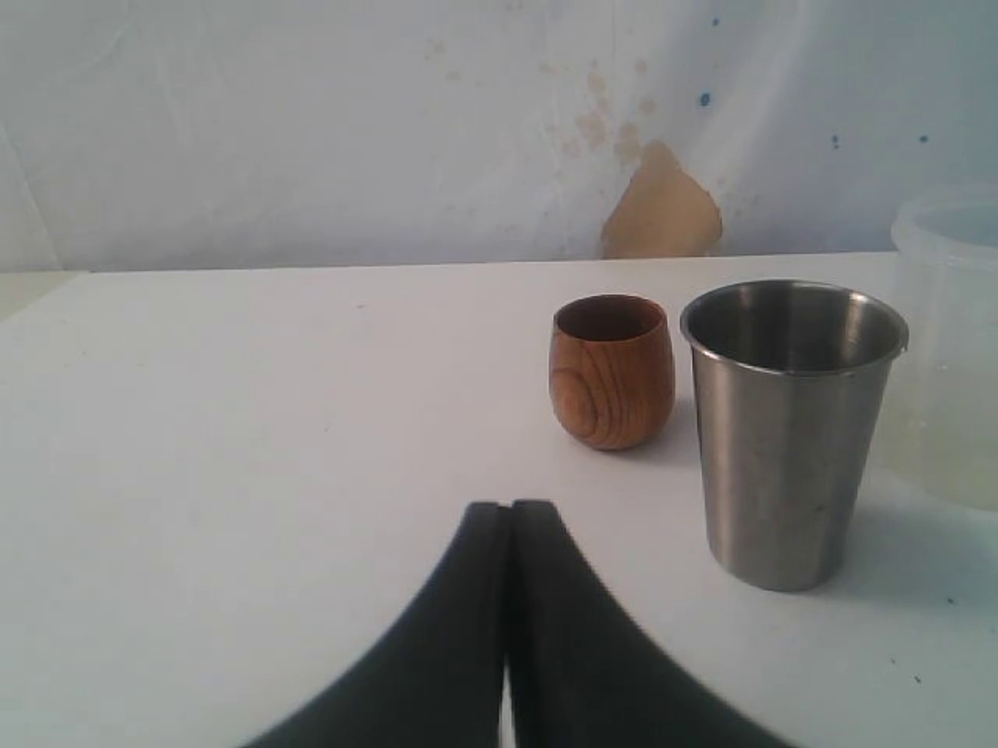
- Is pulling the small cup at [612, 381] to the right in the photo a way to move it away from the frosted plastic cup at [937, 437]?
(A) yes
(B) no
- B
- With a barrier placed midway between the frosted plastic cup at [937, 437] and the small cup at [612, 381], which side of it in the image, left or right, would the arm reach to grab the small cup at [612, 381]?
(A) left
(B) right
- A
